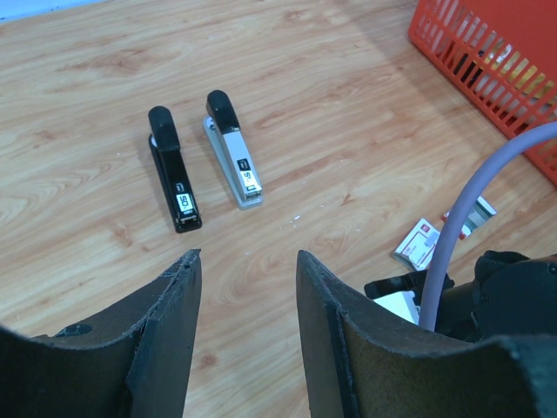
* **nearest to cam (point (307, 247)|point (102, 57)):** point (307, 247)
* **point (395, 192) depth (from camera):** 52.2cm
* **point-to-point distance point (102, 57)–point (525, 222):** 65.1cm
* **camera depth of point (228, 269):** 42.6cm
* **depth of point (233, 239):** 44.5cm
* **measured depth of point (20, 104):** 48.1cm
